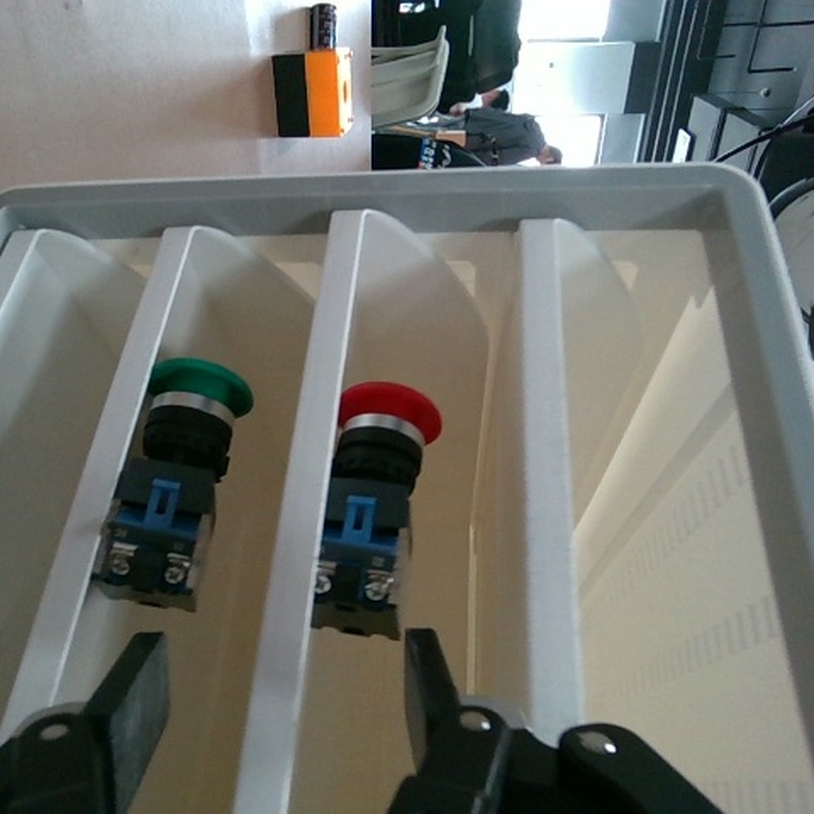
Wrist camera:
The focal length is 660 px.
Lining the jaws up with the red-capped button near [370, 397] requires a translation of 2.4 centimetres right and 6.3 centimetres up.
From the hand camera's perspective, the green-capped button near [185, 373] is offset from the gripper centerline by 7.1 centimetres up.
Along the gripper's pointing direction, the green-capped button near [185, 373] lies ahead of the fingertips by 6.0 centimetres.
To be level with the red-capped button near [370, 397], the gripper must still advance 6.3 centimetres.
